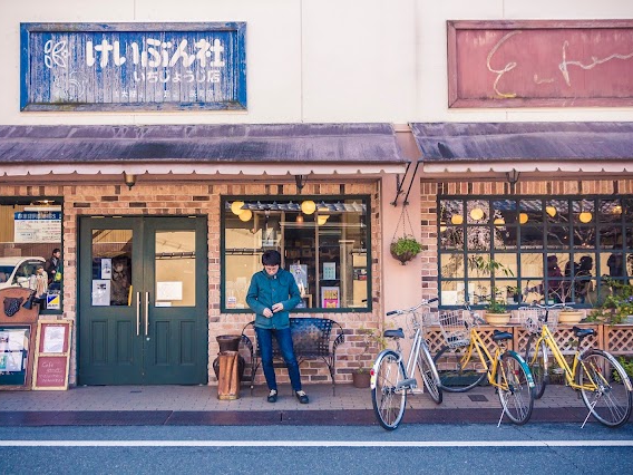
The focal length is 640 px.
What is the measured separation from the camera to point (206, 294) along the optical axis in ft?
29.9

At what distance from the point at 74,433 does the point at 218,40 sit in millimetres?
5314

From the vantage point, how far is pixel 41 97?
28.4ft

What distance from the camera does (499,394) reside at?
7.13 m

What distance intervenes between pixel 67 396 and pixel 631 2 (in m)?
9.30

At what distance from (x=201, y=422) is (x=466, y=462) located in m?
2.93

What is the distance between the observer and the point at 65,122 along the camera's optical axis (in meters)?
8.62

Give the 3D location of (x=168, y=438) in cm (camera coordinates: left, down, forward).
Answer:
(149, 203, 644)

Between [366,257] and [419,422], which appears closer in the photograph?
[419,422]

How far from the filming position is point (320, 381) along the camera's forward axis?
9.06m

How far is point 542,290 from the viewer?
367 inches

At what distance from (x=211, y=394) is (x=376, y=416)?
2.64m

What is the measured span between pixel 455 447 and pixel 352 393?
8.20 feet

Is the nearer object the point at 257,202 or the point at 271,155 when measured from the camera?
the point at 271,155

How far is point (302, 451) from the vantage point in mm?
6026

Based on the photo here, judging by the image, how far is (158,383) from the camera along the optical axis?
902 centimetres

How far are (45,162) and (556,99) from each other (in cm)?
662

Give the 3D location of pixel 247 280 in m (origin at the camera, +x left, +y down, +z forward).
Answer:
(0.99, 0.62, 9.21)

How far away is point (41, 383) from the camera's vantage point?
342 inches

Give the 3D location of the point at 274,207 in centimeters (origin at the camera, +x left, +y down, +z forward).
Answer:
(60, -42, 920)

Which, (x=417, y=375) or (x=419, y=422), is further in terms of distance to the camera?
(x=417, y=375)
